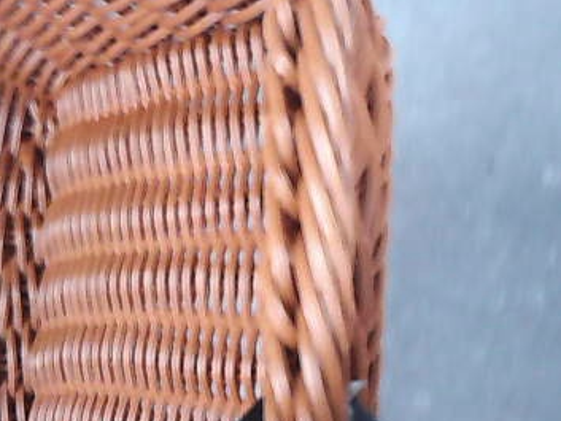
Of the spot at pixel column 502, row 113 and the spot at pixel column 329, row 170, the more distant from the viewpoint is the spot at pixel column 502, row 113.
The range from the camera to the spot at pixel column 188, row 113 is 210 mm.
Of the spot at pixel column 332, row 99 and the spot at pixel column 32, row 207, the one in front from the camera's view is the spot at pixel column 332, row 99.
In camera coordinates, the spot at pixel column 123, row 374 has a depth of 195 mm.
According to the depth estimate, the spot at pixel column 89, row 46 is 231 mm from the camera.
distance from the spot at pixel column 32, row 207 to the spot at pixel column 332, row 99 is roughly 167 mm
